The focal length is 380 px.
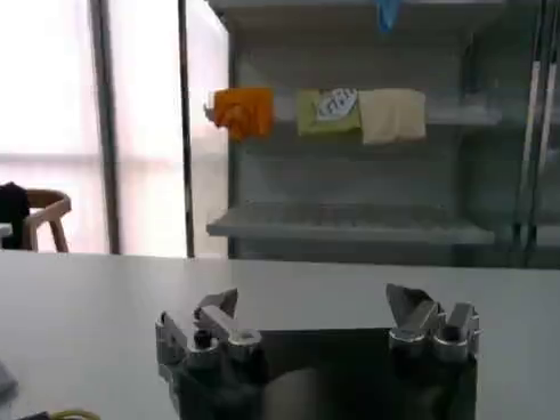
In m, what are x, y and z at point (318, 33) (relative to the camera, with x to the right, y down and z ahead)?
(0.144, -0.643, 1.381)

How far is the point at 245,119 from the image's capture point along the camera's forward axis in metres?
1.151

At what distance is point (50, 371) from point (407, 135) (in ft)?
3.338

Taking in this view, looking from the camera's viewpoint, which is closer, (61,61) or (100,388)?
(100,388)

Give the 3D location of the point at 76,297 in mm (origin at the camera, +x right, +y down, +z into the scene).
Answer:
(-267, 115, 512)

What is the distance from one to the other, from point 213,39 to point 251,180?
58.4 centimetres

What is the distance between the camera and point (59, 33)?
1.888 m

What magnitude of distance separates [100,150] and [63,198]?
0.304 m

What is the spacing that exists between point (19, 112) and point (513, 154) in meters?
2.225

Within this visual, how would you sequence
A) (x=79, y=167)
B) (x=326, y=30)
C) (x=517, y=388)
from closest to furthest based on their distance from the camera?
(x=517, y=388) → (x=326, y=30) → (x=79, y=167)

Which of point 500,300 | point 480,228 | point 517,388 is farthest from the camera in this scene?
point 480,228

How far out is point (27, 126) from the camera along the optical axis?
200.0cm

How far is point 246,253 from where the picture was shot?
1.600 meters

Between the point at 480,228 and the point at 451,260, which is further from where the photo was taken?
the point at 451,260

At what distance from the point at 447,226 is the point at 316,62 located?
31.80 inches

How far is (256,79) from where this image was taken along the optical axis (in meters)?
1.542

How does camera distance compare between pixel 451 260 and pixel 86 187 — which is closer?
pixel 451 260

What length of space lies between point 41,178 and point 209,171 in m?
0.980

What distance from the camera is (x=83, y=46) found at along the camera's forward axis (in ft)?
6.162

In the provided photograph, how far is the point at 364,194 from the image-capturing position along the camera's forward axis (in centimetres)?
151.4

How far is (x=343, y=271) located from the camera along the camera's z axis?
603mm

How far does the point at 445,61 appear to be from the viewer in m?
1.414

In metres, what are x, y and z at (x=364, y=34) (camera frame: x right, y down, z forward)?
(0.310, -0.638, 1.368)
